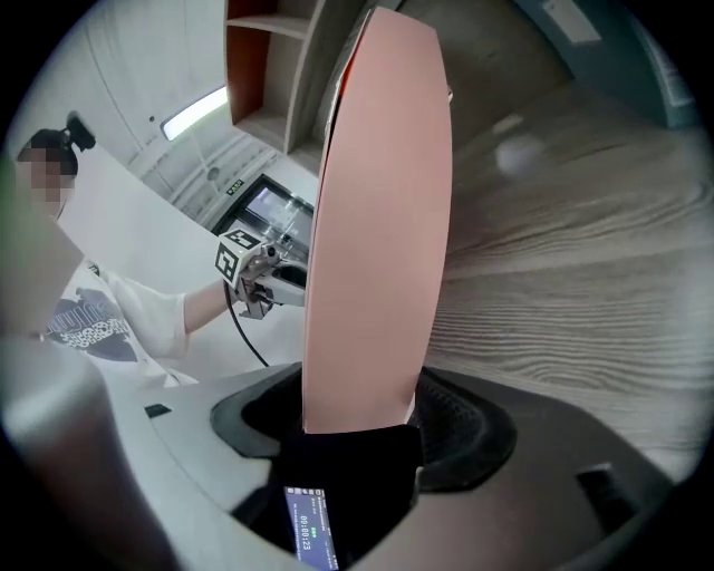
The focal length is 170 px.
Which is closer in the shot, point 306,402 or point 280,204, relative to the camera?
point 306,402

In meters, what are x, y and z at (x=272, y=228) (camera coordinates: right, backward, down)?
(-1.692, -2.987, -1.074)

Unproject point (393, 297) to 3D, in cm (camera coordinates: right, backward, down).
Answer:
(1.5, -7.1, 0.6)

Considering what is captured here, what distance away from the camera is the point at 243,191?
2.473m

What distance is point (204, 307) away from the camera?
0.287m

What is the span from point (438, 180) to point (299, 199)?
148.00 inches

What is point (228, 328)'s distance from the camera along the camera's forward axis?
16.83 inches

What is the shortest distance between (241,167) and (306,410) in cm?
374.1

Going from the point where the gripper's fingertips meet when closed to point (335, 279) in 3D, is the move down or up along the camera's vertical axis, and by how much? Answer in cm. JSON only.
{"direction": "up", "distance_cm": 5.4}

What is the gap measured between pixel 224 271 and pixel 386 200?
28.7 centimetres

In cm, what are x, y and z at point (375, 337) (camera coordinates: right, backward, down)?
(0.7, -7.3, 2.4)

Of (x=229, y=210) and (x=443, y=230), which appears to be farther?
(x=229, y=210)

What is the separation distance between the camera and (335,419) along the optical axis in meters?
0.072

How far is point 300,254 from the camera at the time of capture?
326.9cm

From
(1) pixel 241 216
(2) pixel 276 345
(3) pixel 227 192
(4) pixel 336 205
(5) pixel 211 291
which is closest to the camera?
(4) pixel 336 205

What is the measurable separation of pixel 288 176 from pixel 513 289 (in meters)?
4.000

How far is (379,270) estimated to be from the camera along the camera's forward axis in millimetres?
69

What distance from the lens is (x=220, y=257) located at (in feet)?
0.746

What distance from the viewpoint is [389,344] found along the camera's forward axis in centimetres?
7.4

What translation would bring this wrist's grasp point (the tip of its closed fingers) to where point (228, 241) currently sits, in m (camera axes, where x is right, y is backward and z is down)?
(-0.202, -0.118, -0.119)

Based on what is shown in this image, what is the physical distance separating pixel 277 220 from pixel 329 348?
3.591 metres

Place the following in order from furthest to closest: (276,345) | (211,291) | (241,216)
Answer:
(241,216)
(276,345)
(211,291)

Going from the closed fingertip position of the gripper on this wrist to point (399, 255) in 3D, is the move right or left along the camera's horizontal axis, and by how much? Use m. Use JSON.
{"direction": "right", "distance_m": 0.024}

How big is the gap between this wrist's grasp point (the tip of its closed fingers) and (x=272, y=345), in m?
0.477

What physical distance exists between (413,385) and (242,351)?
56.4cm

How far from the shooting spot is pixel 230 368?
42.0 cm

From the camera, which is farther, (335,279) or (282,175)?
(282,175)
